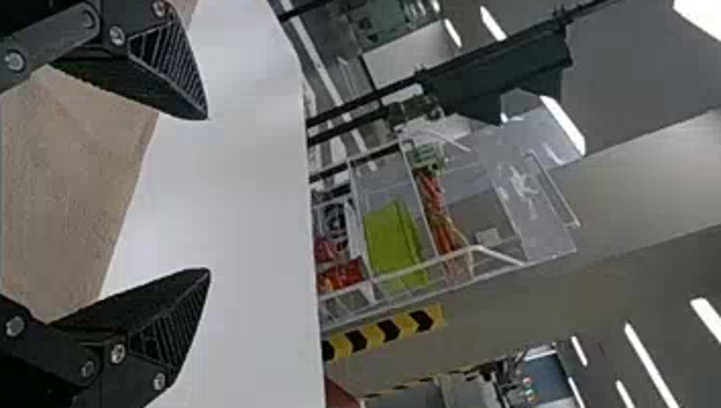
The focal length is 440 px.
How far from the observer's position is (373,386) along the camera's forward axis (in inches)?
112.07

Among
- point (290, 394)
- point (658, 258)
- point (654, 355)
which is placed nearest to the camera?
point (290, 394)

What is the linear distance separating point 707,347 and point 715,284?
191.5cm

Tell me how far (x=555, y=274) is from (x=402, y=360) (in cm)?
101.7

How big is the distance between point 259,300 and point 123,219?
220 millimetres

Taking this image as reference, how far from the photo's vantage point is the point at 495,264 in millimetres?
2294

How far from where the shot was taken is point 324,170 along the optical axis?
7.743 ft

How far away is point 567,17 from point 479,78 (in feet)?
1.716

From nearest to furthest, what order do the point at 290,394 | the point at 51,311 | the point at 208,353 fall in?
the point at 51,311 → the point at 208,353 → the point at 290,394

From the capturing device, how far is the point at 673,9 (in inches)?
103.46

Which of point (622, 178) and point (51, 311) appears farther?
point (622, 178)

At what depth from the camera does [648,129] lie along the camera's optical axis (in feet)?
11.305

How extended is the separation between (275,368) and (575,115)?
17.343 feet

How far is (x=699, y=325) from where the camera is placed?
3801mm

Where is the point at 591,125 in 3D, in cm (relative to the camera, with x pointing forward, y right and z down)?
(457.7, 244.1, -83.0)

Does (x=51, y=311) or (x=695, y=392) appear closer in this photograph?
(x=51, y=311)

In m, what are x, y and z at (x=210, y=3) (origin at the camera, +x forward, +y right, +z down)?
(0.698, -0.239, -0.321)

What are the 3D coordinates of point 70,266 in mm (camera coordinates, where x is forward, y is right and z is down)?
(276, -180, 38)

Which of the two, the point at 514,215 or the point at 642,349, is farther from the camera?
the point at 642,349

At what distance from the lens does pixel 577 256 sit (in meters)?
2.200

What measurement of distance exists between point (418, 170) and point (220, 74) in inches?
60.18

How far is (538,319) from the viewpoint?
2.474 meters

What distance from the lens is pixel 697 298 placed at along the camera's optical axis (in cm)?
253.4
